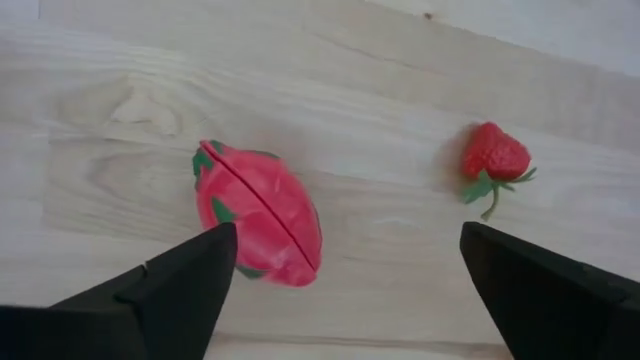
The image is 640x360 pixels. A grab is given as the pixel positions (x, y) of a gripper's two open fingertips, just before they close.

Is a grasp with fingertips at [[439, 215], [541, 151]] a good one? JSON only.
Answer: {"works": true}

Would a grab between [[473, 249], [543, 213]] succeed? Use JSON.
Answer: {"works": false, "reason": "misses"}

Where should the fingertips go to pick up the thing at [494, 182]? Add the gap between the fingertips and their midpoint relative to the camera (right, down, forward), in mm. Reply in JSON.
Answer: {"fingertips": [[445, 199], [527, 144]], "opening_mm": 64, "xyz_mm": [99, -7, 193]}

